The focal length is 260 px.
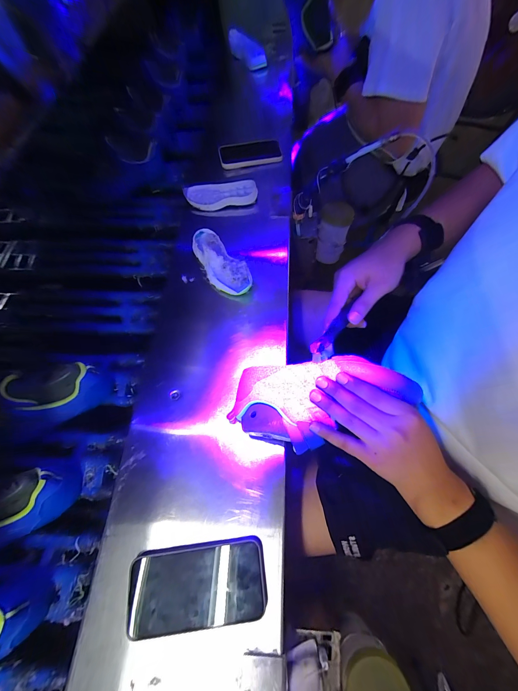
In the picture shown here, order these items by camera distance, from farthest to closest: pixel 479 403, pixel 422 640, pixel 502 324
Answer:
pixel 422 640 > pixel 479 403 > pixel 502 324

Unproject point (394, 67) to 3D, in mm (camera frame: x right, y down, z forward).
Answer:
(255, -518, 478)

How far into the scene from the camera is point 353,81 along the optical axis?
0.58 meters

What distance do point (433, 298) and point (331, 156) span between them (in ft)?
2.55

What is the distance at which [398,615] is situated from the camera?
839mm

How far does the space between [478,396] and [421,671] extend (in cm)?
112.9

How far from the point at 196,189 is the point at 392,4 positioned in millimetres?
449

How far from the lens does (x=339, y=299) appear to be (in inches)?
13.67

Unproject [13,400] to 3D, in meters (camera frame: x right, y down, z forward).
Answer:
(-0.344, 0.078, 0.386)

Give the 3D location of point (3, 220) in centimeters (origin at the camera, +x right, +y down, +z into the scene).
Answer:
(-63.8, -31.4, 69.4)

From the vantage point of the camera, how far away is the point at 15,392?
385 millimetres

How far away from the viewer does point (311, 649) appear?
327 millimetres

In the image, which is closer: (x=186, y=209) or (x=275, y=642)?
(x=275, y=642)

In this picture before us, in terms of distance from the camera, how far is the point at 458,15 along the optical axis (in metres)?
0.43

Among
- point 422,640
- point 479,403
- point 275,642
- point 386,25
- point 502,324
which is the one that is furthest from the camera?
point 422,640

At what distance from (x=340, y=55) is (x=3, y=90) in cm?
81.9

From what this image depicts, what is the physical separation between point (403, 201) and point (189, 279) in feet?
2.30

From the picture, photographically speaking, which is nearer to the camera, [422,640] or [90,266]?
[90,266]

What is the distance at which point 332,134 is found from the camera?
81.7 centimetres

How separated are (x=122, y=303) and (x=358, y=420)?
0.51 m

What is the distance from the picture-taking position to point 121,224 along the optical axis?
26.38 inches

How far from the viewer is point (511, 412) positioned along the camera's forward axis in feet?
0.72

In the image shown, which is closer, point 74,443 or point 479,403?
point 479,403
